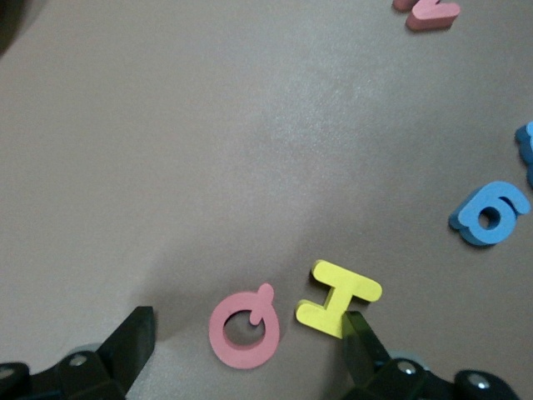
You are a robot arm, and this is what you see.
need distance the pink q-like letter at <243, 357> to the yellow h-like letter at <346, 283>
[A] 87 millimeters
[B] 135 millimeters
[C] 57 millimeters
[D] 208 millimeters
Answer: [C]
Would the pink q-like letter at <243, 357> go between two walls 15 millimeters apart?
[A] No
[B] Yes
Answer: [A]
I'd like the distance from the camera to the yellow h-like letter at <346, 283>.
[A] 77 millimeters
[B] 22 millimeters
[C] 41 millimeters
[D] 146 millimeters
Answer: [D]
